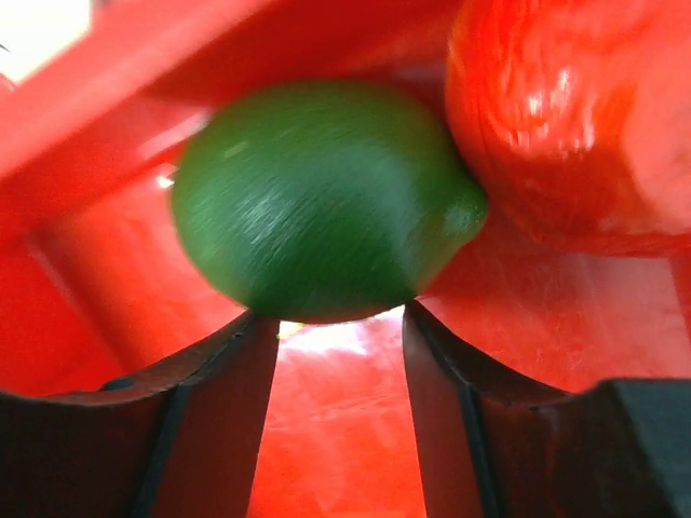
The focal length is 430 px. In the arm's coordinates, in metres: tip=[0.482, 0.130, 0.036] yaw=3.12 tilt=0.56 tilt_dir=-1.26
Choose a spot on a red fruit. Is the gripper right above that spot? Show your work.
Red fruit: pixel (569, 91)
Spot straight below the gripper: (345, 296)
Gap right in the image ~ 0.054 m
Gap up in the image ~ 0.070 m
Image right, in the arm's axes = (cos(yaw), sin(yaw)) = (cos(3.12), sin(3.12)) = (-1.000, 0.022)
Image up, in the arm's axes = (-sin(yaw), cos(yaw)) = (-0.022, -1.000)
Move = gap right * image right + gap up * image up = 0.054 * (-1.000, 0.022) + 0.070 * (-0.022, -1.000) = (-0.056, -0.069) m
Goal = tip + move = (0.482, 0.130) + (-0.056, -0.069) = (0.426, 0.061) m
Length of the move = sqrt((-0.056)**2 + (-0.069)**2) = 0.089 m
Lined up (within 0.02 m)? 0.089 >= 0.02, so no
